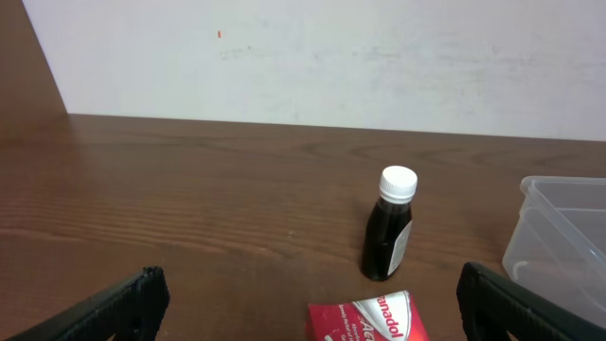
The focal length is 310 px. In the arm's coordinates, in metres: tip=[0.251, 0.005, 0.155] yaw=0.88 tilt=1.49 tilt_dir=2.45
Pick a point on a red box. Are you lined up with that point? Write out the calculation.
Red box: at (368, 317)
Where the gripper would land if lowered vertically: below the picture
Offset right in the picture ≈ 0.054 m
Offset up in the picture ≈ 0.076 m
Picture right, in the arm's axes = (cos(yaw), sin(yaw)) = (cos(0.88), sin(0.88)) = (0.637, 0.771)
Picture up, in the arm's axes = (-sin(yaw), cos(yaw)) = (-0.771, 0.637)
Move = offset right × picture right + offset up × picture up = 0.054 × (0.637, 0.771) + 0.076 × (-0.771, 0.637) = (-0.024, 0.090) m
Target = tip + move = (0.251, 0.005) + (-0.024, 0.090) = (0.227, 0.095) m
Length of the move = √((-0.024)² + 0.090²) = 0.093 m
Lined up (within 0.02 m)? 0.093 ≥ 0.02, so no
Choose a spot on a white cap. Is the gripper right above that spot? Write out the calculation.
White cap: at (399, 184)
Where the gripper would land if lowered vertically: below the picture
Offset right in the picture ≈ 0.080 m
Offset up in the picture ≈ 0.147 m
Picture right, in the arm's axes = (cos(yaw), sin(yaw)) = (cos(0.88), sin(0.88)) = (0.637, 0.771)
Picture up, in the arm's axes = (-sin(yaw), cos(yaw)) = (-0.771, 0.637)
Move = offset right × picture right + offset up × picture up = 0.080 × (0.637, 0.771) + 0.147 × (-0.771, 0.637) = (-0.062, 0.155) m
Target = tip + move = (0.251, 0.005) + (-0.062, 0.155) = (0.189, 0.160) m
Length of the move = √((-0.062)² + 0.155²) = 0.167 m
Lined up (within 0.02 m)? 0.167 ≥ 0.02, so no
